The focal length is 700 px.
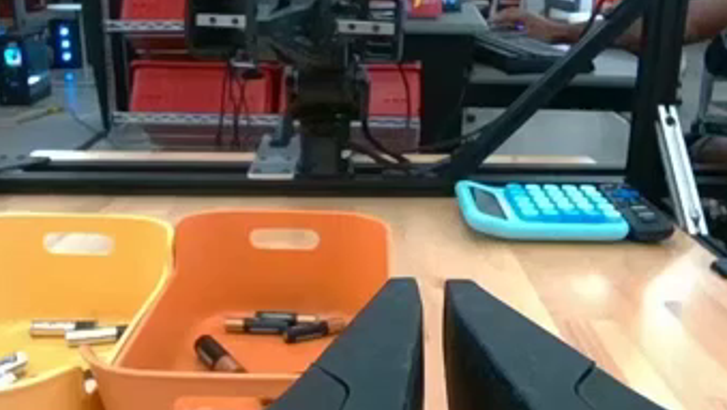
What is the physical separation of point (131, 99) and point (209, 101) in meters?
0.339

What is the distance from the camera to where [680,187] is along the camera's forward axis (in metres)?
0.731

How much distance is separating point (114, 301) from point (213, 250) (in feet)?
0.240

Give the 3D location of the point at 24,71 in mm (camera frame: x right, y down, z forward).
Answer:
(-2404, -945, 4947)

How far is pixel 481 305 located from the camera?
92 millimetres

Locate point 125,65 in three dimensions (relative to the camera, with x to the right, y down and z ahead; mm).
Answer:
(-989, -581, 2899)

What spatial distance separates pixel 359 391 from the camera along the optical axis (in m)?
0.068

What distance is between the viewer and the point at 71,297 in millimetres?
474

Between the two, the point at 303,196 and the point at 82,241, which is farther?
the point at 303,196

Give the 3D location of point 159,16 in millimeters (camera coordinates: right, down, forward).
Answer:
(-809, -751, 2762)

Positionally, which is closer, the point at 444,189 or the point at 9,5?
the point at 444,189

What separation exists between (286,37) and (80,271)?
8.98 inches

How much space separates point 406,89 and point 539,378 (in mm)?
1205

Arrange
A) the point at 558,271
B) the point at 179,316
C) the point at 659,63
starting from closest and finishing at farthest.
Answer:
the point at 179,316
the point at 558,271
the point at 659,63

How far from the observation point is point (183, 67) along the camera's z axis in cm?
278.4

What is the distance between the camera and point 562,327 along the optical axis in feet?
1.672

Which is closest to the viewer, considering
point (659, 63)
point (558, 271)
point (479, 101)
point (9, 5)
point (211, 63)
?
point (558, 271)

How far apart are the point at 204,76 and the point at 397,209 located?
87.32 inches

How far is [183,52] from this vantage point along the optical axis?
283.0cm

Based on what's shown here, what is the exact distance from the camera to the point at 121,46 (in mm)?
2867

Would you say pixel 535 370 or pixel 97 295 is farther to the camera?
pixel 97 295

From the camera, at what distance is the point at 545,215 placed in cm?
67.6

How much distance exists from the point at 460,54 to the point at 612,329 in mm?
818
